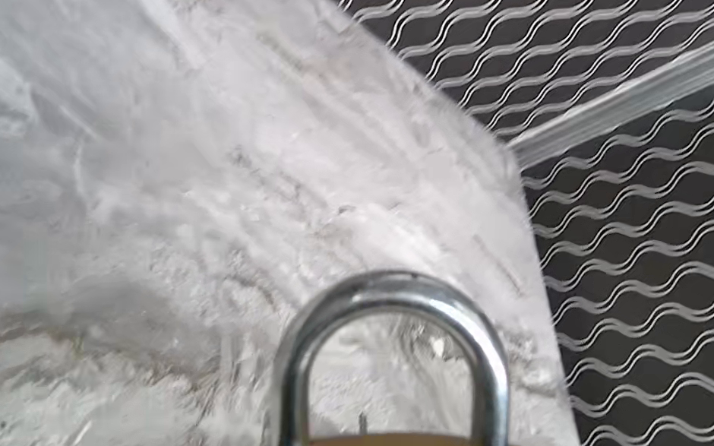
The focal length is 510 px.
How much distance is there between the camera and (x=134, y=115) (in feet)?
0.990

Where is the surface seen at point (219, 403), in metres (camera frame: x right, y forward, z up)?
(-0.073, 0.287, -0.091)

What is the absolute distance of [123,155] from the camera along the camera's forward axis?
0.290m

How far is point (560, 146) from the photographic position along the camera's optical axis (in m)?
0.803

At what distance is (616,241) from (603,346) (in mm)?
142

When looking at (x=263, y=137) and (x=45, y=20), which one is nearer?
(x=45, y=20)

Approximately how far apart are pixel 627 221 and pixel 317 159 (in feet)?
1.693

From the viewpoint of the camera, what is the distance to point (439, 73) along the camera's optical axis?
67.4 cm

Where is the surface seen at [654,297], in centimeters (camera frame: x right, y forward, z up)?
(40.2, 65.5, -9.2)

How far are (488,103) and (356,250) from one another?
0.421m

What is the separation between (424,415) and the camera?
415 mm

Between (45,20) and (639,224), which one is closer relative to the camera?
(45,20)

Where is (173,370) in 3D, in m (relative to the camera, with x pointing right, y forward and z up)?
(-0.092, 0.273, -0.070)

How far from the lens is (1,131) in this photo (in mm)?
248

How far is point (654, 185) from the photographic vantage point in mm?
693

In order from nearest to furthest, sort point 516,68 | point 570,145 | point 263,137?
point 263,137, point 516,68, point 570,145

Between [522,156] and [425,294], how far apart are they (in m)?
0.809

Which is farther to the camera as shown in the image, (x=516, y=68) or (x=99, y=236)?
(x=516, y=68)

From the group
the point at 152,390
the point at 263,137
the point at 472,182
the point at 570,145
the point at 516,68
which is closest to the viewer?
the point at 152,390

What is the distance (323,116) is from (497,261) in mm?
295

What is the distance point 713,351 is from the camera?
0.590m

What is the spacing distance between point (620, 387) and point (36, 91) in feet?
2.283

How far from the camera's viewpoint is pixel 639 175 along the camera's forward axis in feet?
2.334
